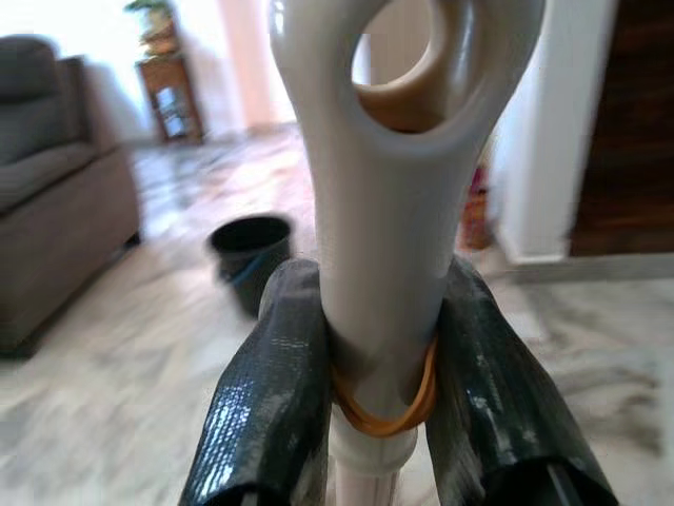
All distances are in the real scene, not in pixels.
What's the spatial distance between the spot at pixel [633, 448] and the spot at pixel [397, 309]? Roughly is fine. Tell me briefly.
They're about 1116 millimetres apart.

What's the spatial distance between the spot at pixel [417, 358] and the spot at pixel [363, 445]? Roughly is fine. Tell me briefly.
They're about 32 millimetres apart.

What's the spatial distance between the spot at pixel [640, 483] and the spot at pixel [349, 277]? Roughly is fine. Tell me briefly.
They're about 1102 millimetres apart.

